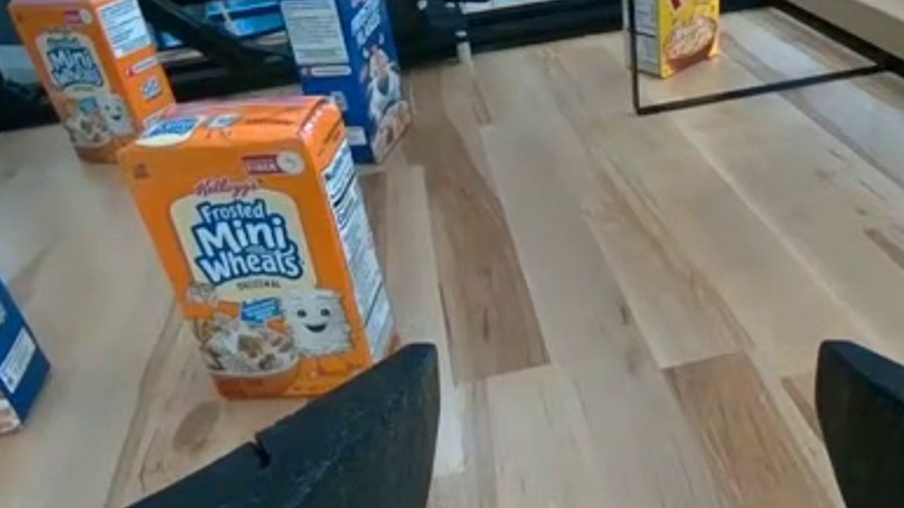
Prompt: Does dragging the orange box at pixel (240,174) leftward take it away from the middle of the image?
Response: yes

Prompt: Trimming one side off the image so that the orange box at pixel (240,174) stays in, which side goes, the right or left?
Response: right

